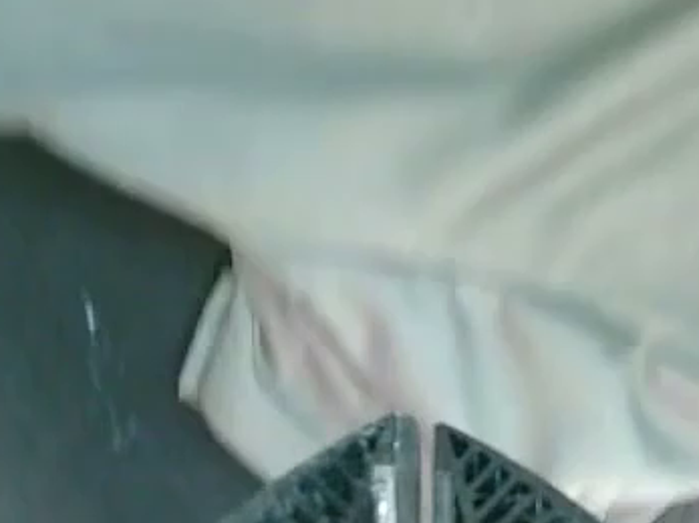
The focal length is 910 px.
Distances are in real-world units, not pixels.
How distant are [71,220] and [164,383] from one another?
46 mm

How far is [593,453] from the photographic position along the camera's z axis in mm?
214

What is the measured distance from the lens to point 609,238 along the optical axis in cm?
20.9

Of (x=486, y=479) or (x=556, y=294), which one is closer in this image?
(x=486, y=479)

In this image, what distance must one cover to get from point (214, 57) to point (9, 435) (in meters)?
0.117

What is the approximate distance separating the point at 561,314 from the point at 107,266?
0.112 metres

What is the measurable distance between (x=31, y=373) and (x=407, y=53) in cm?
12.7

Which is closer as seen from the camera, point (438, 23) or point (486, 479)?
point (486, 479)

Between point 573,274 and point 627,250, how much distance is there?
0.046 ft

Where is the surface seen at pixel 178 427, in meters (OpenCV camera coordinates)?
(-0.044, 0.044, 0.246)

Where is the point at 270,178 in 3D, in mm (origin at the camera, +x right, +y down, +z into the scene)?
(-17, -18, 209)

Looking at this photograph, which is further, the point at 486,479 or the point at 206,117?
the point at 206,117

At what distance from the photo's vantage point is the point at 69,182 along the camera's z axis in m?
0.232

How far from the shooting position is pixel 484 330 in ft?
0.716

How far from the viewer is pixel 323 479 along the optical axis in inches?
4.66

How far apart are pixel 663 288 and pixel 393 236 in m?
0.066

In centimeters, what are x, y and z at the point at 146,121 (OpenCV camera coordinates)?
(-4.4, -3.1, 21.2)

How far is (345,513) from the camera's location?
113 mm

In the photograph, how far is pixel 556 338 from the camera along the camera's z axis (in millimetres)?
216

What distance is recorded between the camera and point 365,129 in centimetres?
20.6

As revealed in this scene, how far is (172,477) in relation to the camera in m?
0.250
